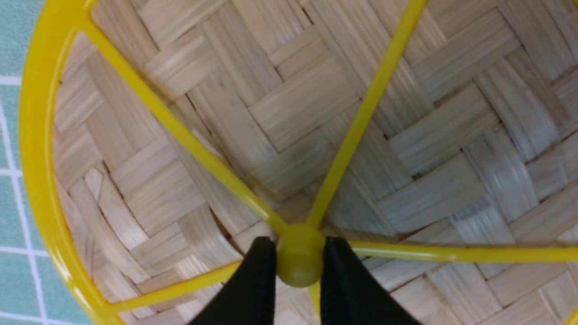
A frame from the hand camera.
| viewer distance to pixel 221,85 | 0.13 metres |
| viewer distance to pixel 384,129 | 0.12 metres |
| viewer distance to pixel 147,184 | 0.14 metres |
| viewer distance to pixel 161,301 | 0.15 metres |
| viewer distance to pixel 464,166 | 0.12 metres |
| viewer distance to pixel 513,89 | 0.12 metres |
